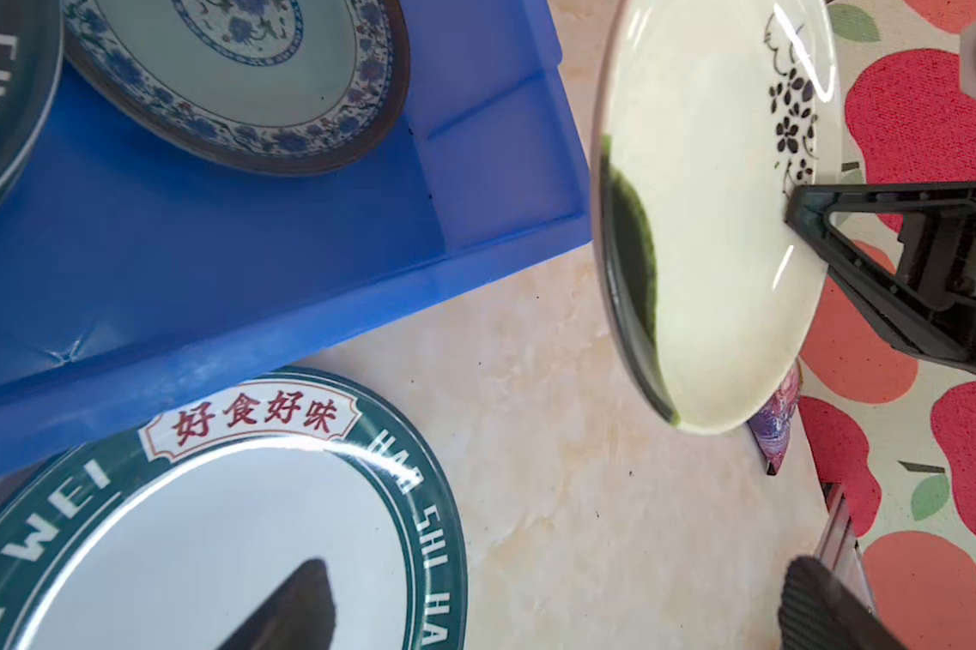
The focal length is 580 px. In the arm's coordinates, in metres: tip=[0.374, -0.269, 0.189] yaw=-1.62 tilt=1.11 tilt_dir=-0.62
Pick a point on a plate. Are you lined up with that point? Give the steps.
Plate: pixel (719, 103)
Spot straight below the gripper: (192, 547)
Error right in the image ~ 0.074 m
Error up in the image ~ 0.126 m
Image right, in the arm's axes = (cos(yaw), sin(yaw)) = (cos(-1.62), sin(-1.62)) = (-0.049, -0.999)
Image up, in the arm's axes = (-sin(yaw), cos(yaw)) = (0.999, -0.049)
Move = error right * image right + error up * image up = 0.074 * (-0.049, -0.999) + 0.126 * (0.999, -0.049) = (0.122, -0.080) m
Target = tip + move = (0.374, -0.269) + (0.122, -0.080) = (0.496, -0.349) m
Length of the move = sqrt(0.122**2 + (-0.080)**2) = 0.146 m
Lined up (within 0.02 m)? 0.146 >= 0.02, so no
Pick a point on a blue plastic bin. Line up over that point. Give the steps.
Blue plastic bin: pixel (153, 274)
Spot straight below the gripper: (192, 547)
Error right in the image ~ -0.032 m
Error up in the image ~ 0.086 m
Image right, in the arm's axes = (cos(yaw), sin(yaw)) = (cos(-1.62), sin(-1.62)) = (-0.049, -0.999)
Image up, in the arm's axes = (-sin(yaw), cos(yaw)) = (0.999, -0.049)
Move = error right * image right + error up * image up = -0.032 * (-0.049, -0.999) + 0.086 * (0.999, -0.049) = (0.087, 0.028) m
Target = tip + move = (0.374, -0.269) + (0.087, 0.028) = (0.461, -0.241) m
Length of the move = sqrt(0.087**2 + 0.028**2) = 0.091 m
Already lined up (within 0.02 m)? 0.091 >= 0.02, so no
